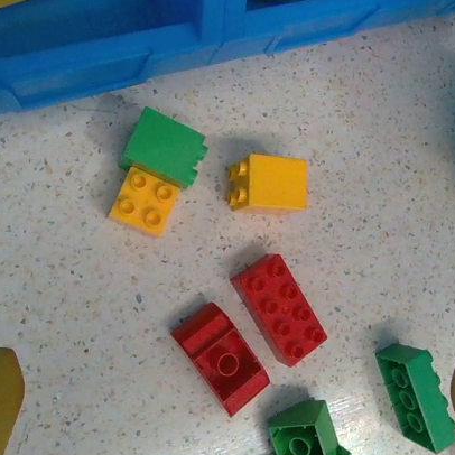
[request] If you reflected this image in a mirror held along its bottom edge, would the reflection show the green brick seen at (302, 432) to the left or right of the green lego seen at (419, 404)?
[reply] Left.
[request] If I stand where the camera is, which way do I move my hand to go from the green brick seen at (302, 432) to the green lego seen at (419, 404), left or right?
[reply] Right.
